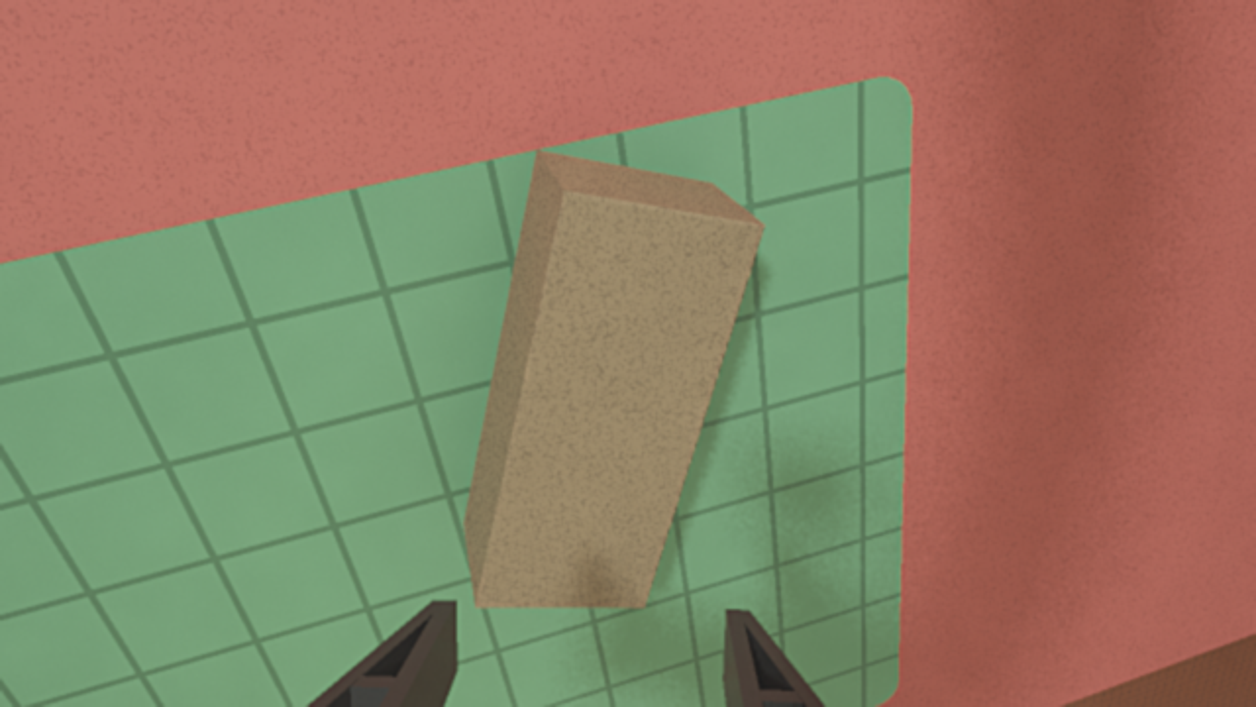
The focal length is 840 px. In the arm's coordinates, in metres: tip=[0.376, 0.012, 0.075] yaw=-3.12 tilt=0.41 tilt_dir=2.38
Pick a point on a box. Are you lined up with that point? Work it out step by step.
Box: at (601, 381)
Where the gripper would land: (495, 315)
Error right in the picture ≈ 0.025 m
Error up in the picture ≈ -0.004 m
Picture right, in the arm's axes = (cos(yaw), sin(yaw)) = (cos(-3.12), sin(-3.12)) = (-1.000, -0.022)
Picture up, in the arm's axes = (-sin(yaw), cos(yaw)) = (0.022, -1.000)
Move = error right * picture right + error up * picture up = 0.025 * (-1.000, -0.022) + (-0.004) * (0.022, -1.000) = (-0.025, 0.003) m
Goal = tip + move = (0.376, 0.012) + (-0.025, 0.003) = (0.351, 0.015) m
Length of the move = sqrt((-0.025)^2 + 0.003^2) = 0.025 m
Lined up (within 0.02 m)? 0.025 >= 0.02, so no
